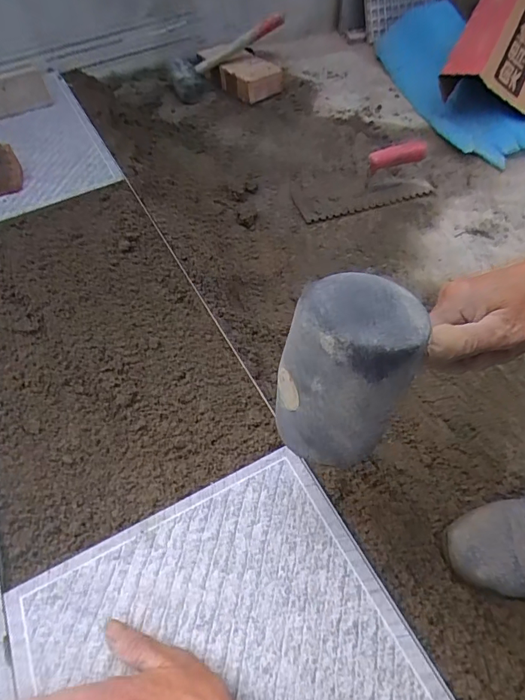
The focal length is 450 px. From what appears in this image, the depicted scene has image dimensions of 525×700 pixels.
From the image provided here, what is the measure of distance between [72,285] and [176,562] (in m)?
0.425

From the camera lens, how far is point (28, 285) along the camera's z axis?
26.38 inches

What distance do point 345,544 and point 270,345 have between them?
0.302 meters

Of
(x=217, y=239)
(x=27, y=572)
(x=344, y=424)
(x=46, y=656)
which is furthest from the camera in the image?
(x=217, y=239)

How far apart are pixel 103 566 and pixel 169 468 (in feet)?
0.358

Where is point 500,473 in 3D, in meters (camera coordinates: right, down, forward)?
(0.303, 0.157, 0.570)

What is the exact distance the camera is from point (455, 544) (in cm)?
48.8

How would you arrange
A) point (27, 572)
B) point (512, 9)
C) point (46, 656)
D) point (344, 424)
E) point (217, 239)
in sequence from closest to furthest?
point (344, 424)
point (46, 656)
point (27, 572)
point (217, 239)
point (512, 9)

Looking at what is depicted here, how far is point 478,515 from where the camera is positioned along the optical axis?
50.8 centimetres

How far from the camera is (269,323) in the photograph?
0.699m

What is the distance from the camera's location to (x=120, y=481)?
18.91 inches

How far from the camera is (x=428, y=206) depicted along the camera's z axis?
89.0 centimetres

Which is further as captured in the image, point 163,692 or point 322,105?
point 322,105

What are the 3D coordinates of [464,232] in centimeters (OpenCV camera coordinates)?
(37.6, -22.0, 83.6)

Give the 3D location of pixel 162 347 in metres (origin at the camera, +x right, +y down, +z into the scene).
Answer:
(-0.129, -0.004, 0.583)

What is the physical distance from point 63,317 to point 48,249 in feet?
0.495

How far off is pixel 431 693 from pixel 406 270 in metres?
0.608

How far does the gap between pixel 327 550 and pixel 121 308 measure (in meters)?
0.412

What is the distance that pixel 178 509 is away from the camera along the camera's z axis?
0.447m

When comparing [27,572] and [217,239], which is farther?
[217,239]

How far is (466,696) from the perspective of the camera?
355mm

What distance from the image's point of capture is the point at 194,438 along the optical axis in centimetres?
50.0

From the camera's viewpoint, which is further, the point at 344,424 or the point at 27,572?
the point at 27,572
